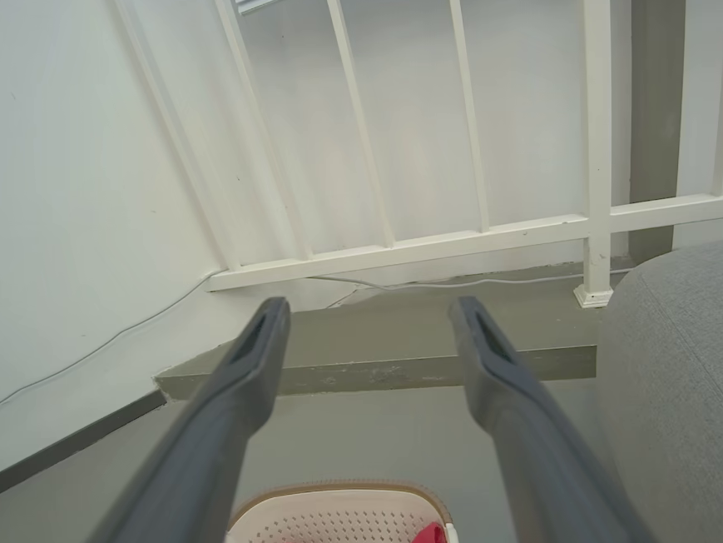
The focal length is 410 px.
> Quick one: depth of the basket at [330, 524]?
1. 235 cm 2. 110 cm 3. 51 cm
3.
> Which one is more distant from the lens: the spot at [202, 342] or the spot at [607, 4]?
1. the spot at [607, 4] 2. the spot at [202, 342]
2.
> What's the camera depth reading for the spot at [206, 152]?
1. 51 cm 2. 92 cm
2.
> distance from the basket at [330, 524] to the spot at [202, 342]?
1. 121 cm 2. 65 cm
2.
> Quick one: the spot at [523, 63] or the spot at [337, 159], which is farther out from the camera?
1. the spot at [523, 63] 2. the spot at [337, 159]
2.
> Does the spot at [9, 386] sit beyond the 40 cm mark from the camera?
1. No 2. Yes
2.
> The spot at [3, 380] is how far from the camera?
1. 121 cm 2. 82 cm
2.
